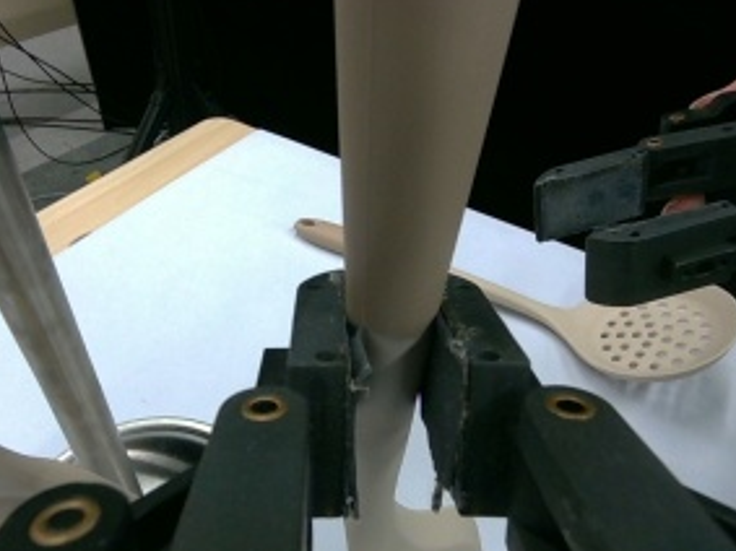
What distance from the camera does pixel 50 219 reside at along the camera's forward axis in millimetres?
505

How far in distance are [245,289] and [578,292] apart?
0.856 ft

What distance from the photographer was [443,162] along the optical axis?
6.6 centimetres

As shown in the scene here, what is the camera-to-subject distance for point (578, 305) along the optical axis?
428 millimetres

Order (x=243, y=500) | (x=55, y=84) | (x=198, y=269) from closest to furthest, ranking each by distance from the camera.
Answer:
(x=243, y=500), (x=198, y=269), (x=55, y=84)

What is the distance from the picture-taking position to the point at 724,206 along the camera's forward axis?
0.517 feet

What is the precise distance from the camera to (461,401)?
7.9cm

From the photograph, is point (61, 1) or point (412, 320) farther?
point (61, 1)

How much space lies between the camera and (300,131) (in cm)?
144.9

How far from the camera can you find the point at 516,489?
0.07 metres

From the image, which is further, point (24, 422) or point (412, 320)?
point (24, 422)

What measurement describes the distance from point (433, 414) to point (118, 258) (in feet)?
1.37

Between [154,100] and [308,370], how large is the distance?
154.0 centimetres

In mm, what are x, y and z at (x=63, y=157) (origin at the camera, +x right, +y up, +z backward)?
(-918, 357, -1653)

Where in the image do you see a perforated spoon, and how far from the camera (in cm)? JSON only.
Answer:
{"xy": [654, 336], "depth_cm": 39.2}

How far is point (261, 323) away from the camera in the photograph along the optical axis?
1.355 feet

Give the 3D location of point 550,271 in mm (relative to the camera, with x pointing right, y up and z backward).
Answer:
(148, 3, -468)

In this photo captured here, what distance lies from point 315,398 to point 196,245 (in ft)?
1.38
